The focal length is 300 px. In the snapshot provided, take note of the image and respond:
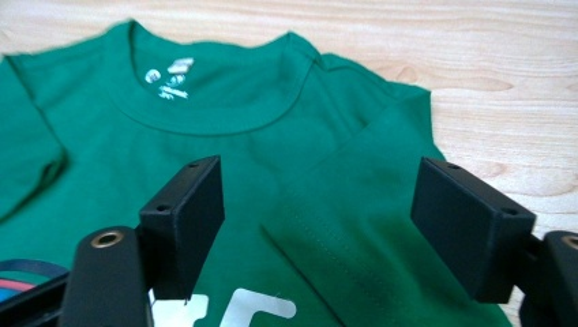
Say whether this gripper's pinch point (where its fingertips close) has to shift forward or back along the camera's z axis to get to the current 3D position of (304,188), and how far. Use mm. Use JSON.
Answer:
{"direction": "forward", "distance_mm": 29}

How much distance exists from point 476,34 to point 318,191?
15.7 cm

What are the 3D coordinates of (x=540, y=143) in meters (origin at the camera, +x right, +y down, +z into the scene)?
(0.128, -0.010, 0.149)

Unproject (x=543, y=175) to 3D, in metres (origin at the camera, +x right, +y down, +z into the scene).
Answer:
(0.122, 0.006, 0.141)

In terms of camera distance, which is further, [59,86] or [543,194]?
[59,86]

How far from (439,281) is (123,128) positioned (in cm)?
17.5

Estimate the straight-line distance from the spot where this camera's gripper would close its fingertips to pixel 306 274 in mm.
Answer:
40

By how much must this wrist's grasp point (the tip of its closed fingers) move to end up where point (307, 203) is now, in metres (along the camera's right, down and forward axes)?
(0.000, 0.012, 0.025)

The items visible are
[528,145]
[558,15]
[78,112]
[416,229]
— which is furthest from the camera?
[558,15]

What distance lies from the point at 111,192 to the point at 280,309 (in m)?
0.10

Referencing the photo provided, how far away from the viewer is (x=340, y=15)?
0.21 metres

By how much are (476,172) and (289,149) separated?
0.303 ft

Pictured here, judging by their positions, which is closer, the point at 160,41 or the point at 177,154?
the point at 177,154

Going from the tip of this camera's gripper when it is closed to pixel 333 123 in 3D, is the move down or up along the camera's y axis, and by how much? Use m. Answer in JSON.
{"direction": "up", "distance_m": 0.028}

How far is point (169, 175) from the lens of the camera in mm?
150

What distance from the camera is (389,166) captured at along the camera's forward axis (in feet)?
0.47

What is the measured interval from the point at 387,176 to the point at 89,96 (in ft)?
0.60

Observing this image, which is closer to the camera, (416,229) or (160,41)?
(416,229)

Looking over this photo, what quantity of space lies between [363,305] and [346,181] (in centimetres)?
5.4

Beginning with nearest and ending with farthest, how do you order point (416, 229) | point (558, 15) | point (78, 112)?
point (416, 229)
point (78, 112)
point (558, 15)

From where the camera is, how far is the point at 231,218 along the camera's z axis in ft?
0.45

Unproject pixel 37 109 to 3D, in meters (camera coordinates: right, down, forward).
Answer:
(-0.152, -0.032, 0.178)

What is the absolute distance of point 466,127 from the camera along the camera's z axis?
157 mm

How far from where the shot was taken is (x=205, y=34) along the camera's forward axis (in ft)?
0.70

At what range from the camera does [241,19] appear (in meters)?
0.22

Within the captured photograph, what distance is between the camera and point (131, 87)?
185 millimetres

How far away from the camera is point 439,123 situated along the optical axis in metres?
0.16
